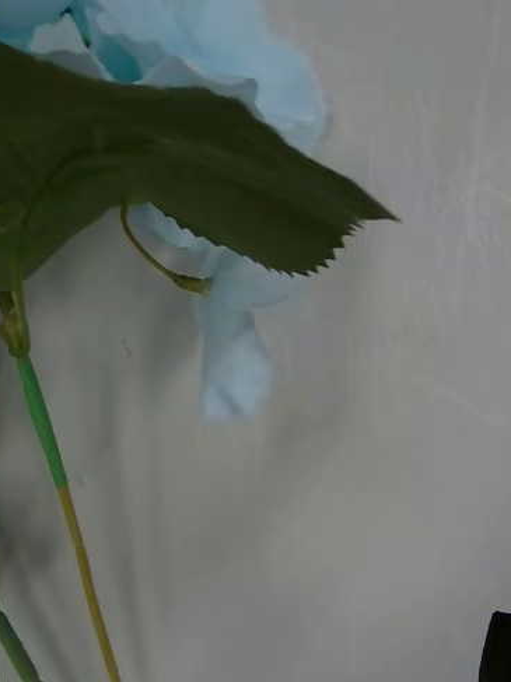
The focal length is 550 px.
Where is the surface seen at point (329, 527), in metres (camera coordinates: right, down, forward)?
(0.025, 0.063, 0.185)

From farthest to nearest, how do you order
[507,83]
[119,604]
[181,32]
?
1. [119,604]
2. [507,83]
3. [181,32]

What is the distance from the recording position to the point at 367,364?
17.9 cm

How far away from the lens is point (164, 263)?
0.179 meters

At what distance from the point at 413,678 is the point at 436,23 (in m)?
0.212

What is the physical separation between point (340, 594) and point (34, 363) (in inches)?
5.20

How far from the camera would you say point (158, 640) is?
19.4cm

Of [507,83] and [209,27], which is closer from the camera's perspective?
[209,27]

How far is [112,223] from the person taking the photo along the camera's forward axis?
178mm

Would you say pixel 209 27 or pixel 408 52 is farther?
pixel 408 52

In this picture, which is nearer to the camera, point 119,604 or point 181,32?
point 181,32

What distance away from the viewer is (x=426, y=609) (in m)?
0.186

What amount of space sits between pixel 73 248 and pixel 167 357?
0.048 m

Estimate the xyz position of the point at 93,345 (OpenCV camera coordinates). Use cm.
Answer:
(-5.5, 0.1, 18.3)

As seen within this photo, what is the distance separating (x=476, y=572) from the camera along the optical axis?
0.184 meters

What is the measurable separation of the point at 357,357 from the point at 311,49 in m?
0.095

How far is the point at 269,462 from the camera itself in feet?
0.604

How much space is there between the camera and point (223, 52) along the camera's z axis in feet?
0.406

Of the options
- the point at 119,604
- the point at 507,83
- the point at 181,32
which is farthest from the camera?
the point at 119,604

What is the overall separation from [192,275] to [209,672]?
14.3cm

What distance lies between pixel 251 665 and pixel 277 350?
0.114 m

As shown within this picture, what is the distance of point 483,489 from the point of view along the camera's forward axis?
18.0 centimetres

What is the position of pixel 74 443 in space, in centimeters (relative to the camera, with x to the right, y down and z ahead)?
(-6.3, 3.6, 18.8)
